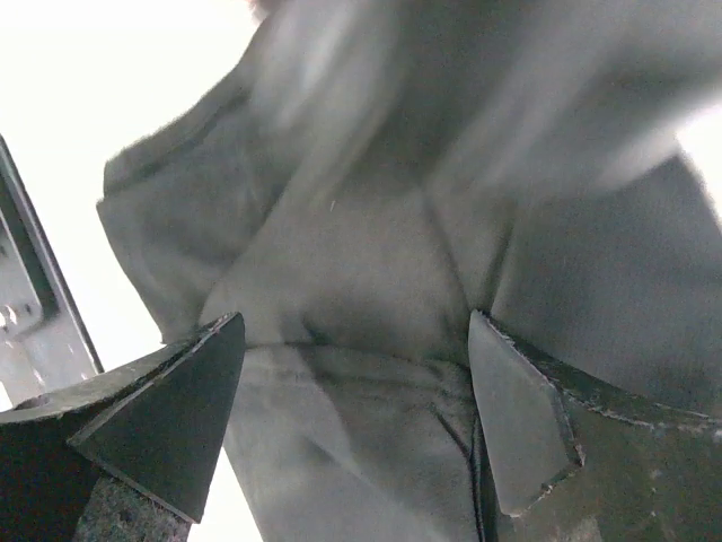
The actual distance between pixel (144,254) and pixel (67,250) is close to 7.8 cm.
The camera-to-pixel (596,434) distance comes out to 6.3 cm.
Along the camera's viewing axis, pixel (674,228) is 12.1 cm out.
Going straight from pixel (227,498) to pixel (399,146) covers 20.6 cm.
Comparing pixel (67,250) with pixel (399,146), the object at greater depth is pixel (67,250).
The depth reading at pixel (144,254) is 22.4 cm.
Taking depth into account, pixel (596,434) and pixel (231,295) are 16.2 cm apart.
